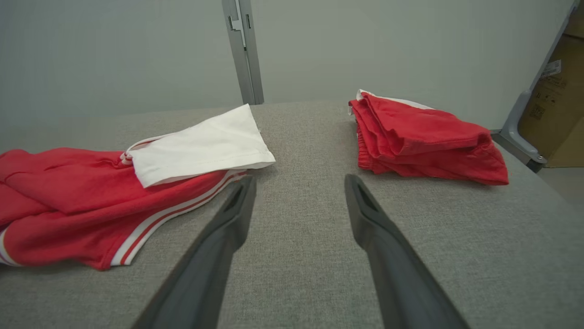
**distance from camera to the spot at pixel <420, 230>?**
Somewhere near 7.8 in.

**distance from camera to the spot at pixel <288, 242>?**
Somewhere near 7.6 in.

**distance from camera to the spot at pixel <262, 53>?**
Somewhere near 25.4 in.

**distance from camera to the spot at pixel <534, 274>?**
Somewhere near 6.4 in.

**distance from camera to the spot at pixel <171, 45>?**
Somewhere near 23.9 in.

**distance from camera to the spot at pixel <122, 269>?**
Somewhere near 7.1 in.

